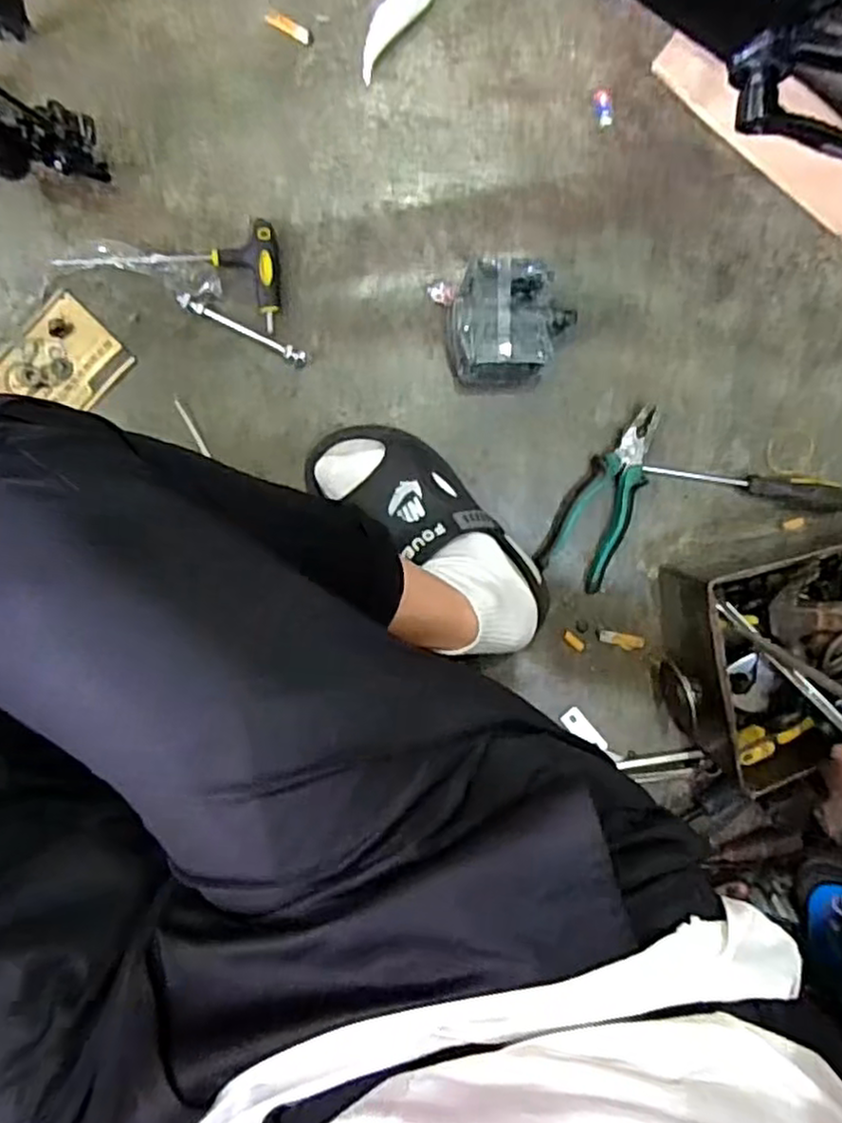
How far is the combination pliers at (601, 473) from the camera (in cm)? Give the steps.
Opposite edges: (653, 406), (589, 594)
True span parallel to the image plane: about 20.3 cm
Span in pixels = sqrt((653 - 589)^2 + (594 - 406)^2) = 199 px
Focal length: about 700 px
Depth = focal length * true span / span in pixels = 700 * 20.3 / 199 = 71.4 cm
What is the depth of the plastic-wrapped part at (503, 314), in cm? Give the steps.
Opposite edges: (511, 255), (511, 388)
True span parallel to the image plane: about 12.7 cm
Span in pixels = 388 - 255 = 133 px
Depth = focal length * true span / span in pixels = 700 * 12.7 / 133 = 66.8 cm
